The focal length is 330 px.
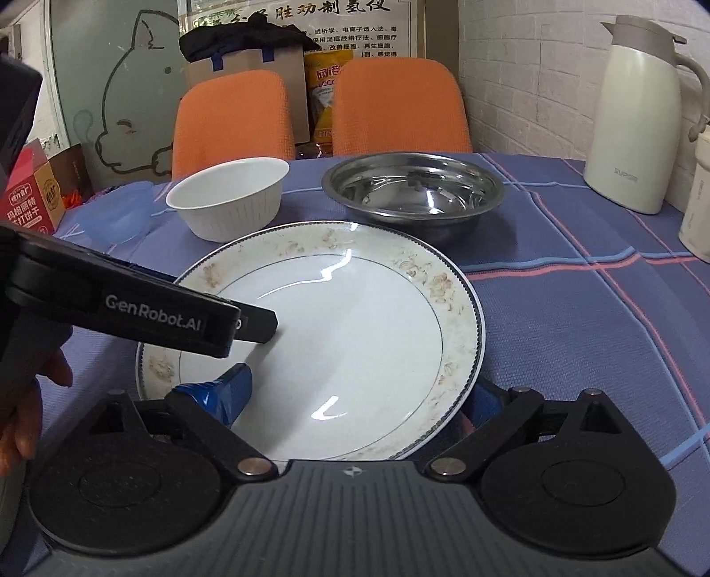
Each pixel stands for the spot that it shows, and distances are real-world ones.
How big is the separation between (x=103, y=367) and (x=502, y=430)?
22.5 centimetres

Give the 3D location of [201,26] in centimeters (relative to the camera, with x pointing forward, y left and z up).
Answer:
(84.9, 57.6, 98.5)

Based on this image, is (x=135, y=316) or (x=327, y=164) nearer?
(x=135, y=316)

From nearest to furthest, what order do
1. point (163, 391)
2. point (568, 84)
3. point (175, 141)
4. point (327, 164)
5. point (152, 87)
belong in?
point (163, 391) < point (327, 164) < point (568, 84) < point (175, 141) < point (152, 87)

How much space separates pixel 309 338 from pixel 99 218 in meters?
0.30

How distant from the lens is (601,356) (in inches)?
6.09

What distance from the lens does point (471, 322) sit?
0.15 meters

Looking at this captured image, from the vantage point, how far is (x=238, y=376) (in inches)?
4.93

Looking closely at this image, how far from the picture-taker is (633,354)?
0.493 ft

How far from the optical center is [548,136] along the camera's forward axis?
61.9 centimetres

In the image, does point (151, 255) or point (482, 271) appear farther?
point (151, 255)

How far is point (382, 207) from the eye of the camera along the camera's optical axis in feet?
0.91

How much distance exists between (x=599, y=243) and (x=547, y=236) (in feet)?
0.19

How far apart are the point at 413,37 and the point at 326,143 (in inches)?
22.65

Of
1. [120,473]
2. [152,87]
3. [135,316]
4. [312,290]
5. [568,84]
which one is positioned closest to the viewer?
[120,473]

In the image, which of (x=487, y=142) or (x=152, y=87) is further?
(x=152, y=87)

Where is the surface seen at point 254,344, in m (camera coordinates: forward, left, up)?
(0.179, 0.056, -0.031)

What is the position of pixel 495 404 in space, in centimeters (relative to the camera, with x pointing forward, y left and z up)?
(9.2, -4.4, -3.6)

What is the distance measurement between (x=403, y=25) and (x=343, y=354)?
132.8cm

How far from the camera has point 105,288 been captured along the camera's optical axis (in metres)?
0.07

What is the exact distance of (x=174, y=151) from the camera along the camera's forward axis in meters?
0.79

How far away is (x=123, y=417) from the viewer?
0.07 m

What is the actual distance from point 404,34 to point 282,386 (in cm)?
135.0
